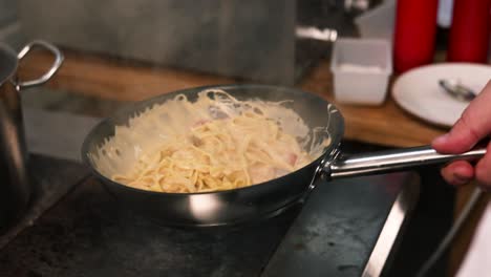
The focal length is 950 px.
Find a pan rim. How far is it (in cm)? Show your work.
Position in the image: (219, 192)
Edge pixels: (81, 152), (343, 125)
Size in the image = sqrt((343 - 81)^2 + (152 - 125)^2) = 263 px
Physical size ≈ 27.9 cm
Depth = focal length * physical size / size in the image = 950 * 27.9 / 263 = 100.8 cm
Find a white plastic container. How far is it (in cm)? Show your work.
Position in the image: (361, 70)
Edge pixels: (358, 103), (364, 39)
Size in the image = sqrt((364 - 358)^2 + (103 - 39)^2) = 64 px
Physical size ≈ 10.1 cm
Depth = focal length * physical size / size in the image = 950 * 10.1 / 64 = 149.9 cm
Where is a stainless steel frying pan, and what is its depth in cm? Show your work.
Position in the image: (261, 192)
Edge pixels: (101, 179), (485, 151)
Size in the image = sqrt((485 - 101)^2 + (179 - 151)^2) = 385 px
Physical size ≈ 39.3 cm
Depth = focal length * physical size / size in the image = 950 * 39.3 / 385 = 97.0 cm
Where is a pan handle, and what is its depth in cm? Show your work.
Position in the image: (393, 162)
Edge pixels: (324, 168), (484, 151)
Size in the image = sqrt((484 - 324)^2 + (168 - 151)^2) = 161 px
Physical size ≈ 16.7 cm
Depth = focal length * physical size / size in the image = 950 * 16.7 / 161 = 98.5 cm
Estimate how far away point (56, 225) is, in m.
1.061
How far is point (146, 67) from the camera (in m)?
1.634
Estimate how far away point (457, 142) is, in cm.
99.4
